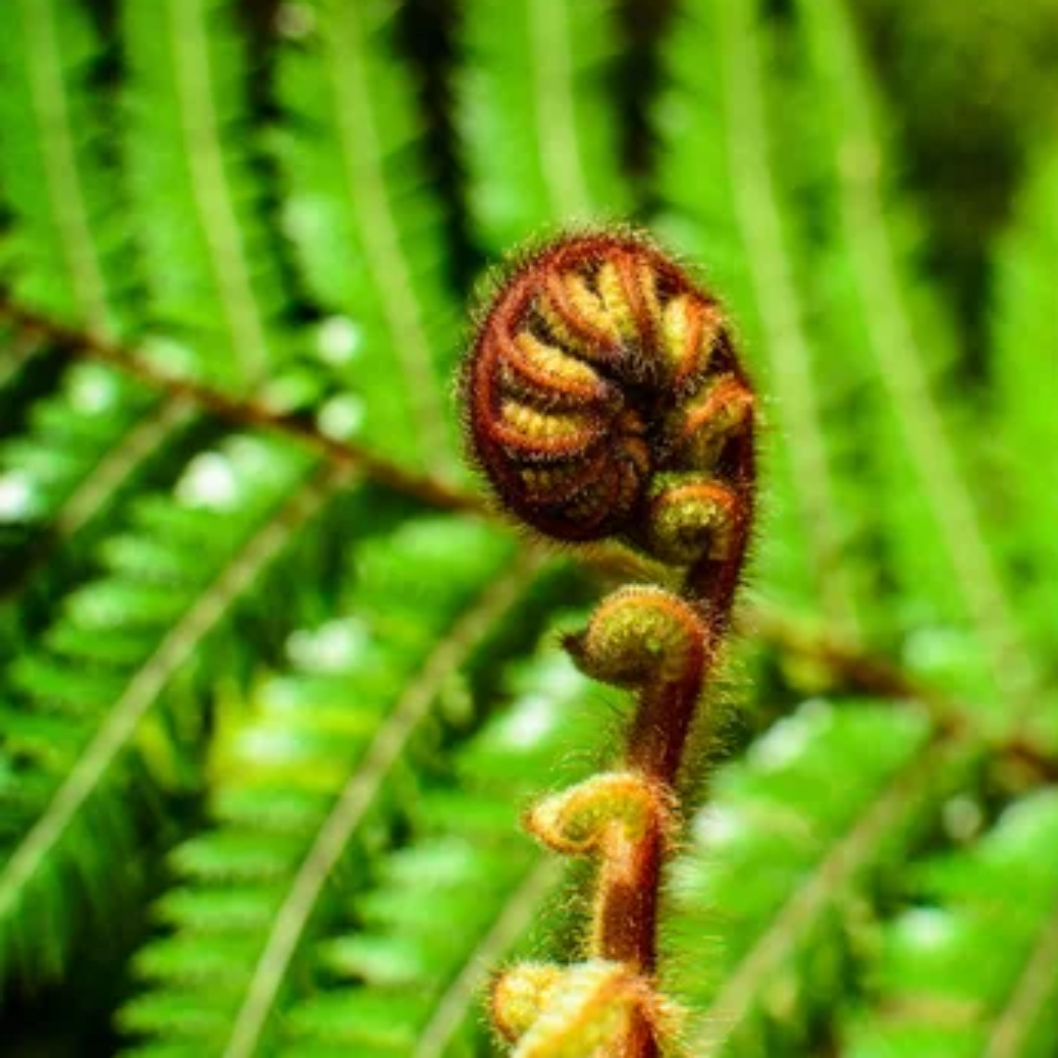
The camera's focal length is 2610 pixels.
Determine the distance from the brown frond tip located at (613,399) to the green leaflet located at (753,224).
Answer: 10.4 centimeters
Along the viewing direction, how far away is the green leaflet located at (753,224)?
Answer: 32.0 centimeters
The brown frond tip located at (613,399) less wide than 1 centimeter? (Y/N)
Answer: N
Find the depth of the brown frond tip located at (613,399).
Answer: 22.0 centimeters
